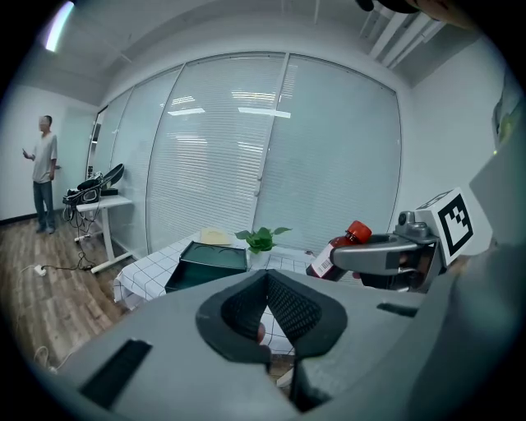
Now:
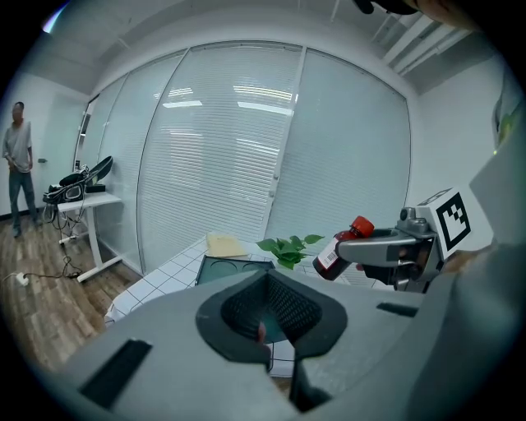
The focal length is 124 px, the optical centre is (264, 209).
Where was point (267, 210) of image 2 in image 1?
[253, 207]
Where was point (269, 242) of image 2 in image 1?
[245, 233]
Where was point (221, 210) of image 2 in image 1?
[215, 208]
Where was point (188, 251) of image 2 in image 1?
[184, 240]
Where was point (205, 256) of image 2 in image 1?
[193, 242]
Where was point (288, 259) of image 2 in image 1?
[256, 246]
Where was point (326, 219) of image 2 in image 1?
[308, 215]
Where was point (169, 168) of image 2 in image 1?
[172, 174]
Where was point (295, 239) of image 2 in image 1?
[262, 230]
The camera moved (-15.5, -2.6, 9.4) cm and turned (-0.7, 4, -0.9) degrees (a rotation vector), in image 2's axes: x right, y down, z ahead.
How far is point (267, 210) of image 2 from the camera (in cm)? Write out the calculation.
Match in image 1: (253, 207)
Lens distortion: small
Without the rotation = (253, 207) rotated by (0.7, -4, 0.9) degrees = (244, 205)
Parallax in x = 244 - 267 = -23 px
Pixels from centre = 244 - 264 = -20 px
Depth = (focal length * move right - pixels from centre * move ahead) / parallax = (124 * (-15.5) - (-20) * 9.4) / (-23) = (-1922 - (-188)) / (-23) = -1734 / (-23) = 75.4 cm
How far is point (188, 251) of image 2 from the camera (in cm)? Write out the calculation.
Match in image 1: (184, 240)
Lens distortion: too large to triangulate
Estimated depth ~ 49.5 cm
